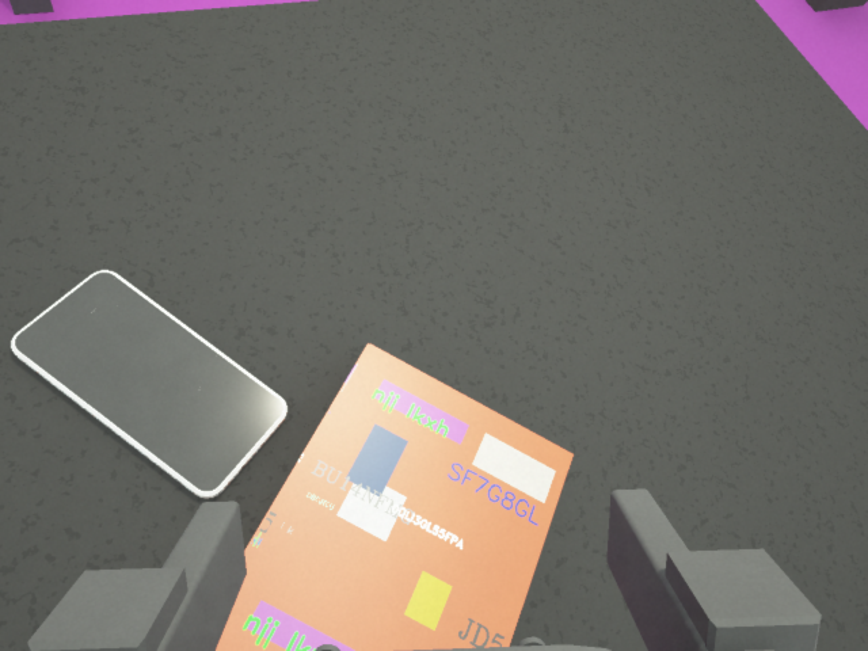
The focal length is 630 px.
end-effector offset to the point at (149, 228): Left by 17.5 centimetres, up by 5.2 centimetres, forward by 26.4 centimetres
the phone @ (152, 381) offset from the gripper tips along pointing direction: 18.9 centimetres
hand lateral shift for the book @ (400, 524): Left by 1.2 centimetres
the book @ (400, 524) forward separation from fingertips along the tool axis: 14.3 centimetres
